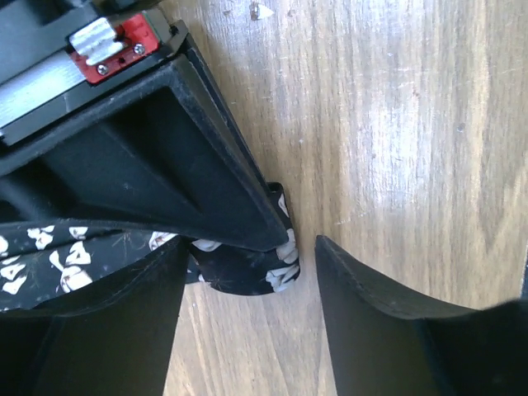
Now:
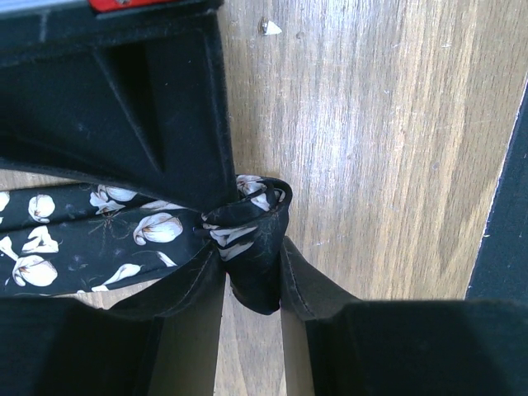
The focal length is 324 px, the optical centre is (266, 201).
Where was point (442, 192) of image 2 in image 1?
[474, 156]
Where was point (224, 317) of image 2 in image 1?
[253, 302]
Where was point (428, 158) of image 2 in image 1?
[450, 120]
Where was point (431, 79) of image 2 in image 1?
[440, 33]
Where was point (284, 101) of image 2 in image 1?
[284, 81]
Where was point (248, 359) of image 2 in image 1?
[282, 347]
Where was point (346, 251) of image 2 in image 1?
[371, 229]
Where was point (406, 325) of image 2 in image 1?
on the gripper
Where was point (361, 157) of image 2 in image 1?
[373, 127]
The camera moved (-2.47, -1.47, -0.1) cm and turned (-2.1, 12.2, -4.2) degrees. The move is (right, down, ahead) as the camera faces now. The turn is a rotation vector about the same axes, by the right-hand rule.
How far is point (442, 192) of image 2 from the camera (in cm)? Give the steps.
Match in image 1: (474, 156)
Lens distortion: small
Corrected for the turn = (474, 156) rotated by (2.1, -12.2, 4.2) degrees = (391, 161)
Disparity in x = 391 - 442 = -51 px
Pixels from centre = 391 - 266 = 125 px
Depth = (focal length × move right - pixels from centre × move ahead) / disparity = (324 × (-2.47) - 125 × (-0.1)) / (-51) = (-800.28 - (-12.5)) / (-51) = -787.78 / (-51) = 15.4 cm
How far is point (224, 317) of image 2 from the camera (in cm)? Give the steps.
Match in image 1: (253, 302)
Lens distortion: small
Corrected for the turn = (253, 302) rotated by (2.1, -12.2, 4.2) degrees = (176, 288)
Disparity in x = 176 - 224 = -48 px
Pixels from centre = 176 - 266 = -90 px
Depth = (focal length × move right - pixels from centre × move ahead) / disparity = (324 × (-2.47) - (-90) × (-0.1)) / (-48) = (-800.28 - 9) / (-48) = -809.28 / (-48) = 16.9 cm
